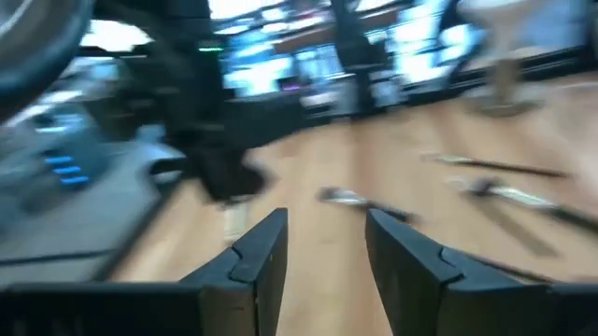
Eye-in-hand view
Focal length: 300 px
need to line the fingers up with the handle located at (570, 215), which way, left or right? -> right
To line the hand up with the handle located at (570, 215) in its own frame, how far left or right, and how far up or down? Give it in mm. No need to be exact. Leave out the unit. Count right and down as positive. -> 240, 78
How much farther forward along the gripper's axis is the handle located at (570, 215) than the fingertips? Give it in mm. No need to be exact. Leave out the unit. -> 153
